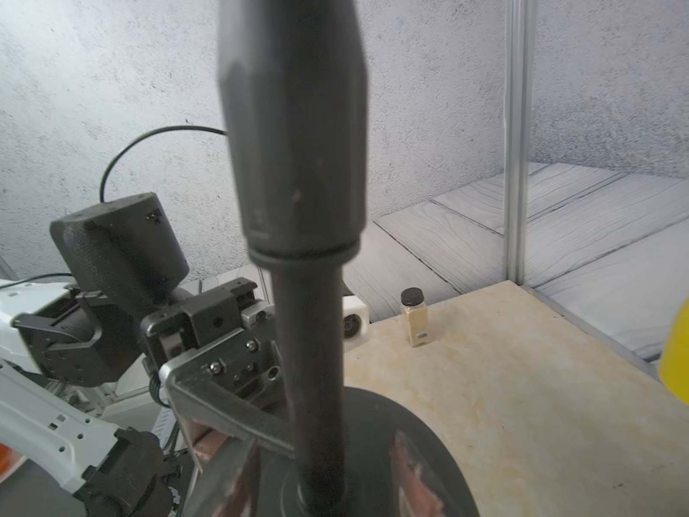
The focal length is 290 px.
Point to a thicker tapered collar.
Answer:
[296, 135]

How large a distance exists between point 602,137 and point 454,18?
0.963 feet

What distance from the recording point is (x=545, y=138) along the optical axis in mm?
564

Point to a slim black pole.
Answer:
(313, 357)

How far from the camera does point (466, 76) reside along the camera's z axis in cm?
56.1

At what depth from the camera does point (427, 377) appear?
51.8 cm

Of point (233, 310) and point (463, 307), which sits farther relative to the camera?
point (463, 307)

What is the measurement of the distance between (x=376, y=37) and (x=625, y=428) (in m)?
0.640

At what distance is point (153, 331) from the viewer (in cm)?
13.7

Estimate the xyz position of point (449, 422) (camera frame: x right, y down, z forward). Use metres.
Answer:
(0.159, 0.234, 0.440)

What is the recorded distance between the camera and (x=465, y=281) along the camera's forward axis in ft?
2.365

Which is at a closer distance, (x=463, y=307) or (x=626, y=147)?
(x=626, y=147)

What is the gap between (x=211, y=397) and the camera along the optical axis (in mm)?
124

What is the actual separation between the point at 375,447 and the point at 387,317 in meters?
0.608

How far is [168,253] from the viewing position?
0.190m

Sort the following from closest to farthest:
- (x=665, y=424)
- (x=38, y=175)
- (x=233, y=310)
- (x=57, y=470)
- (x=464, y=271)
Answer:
(x=233, y=310), (x=57, y=470), (x=665, y=424), (x=38, y=175), (x=464, y=271)

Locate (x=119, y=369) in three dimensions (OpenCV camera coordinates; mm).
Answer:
(-178, 82, 214)

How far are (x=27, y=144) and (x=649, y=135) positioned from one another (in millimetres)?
922

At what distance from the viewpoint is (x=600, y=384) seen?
1.456 feet
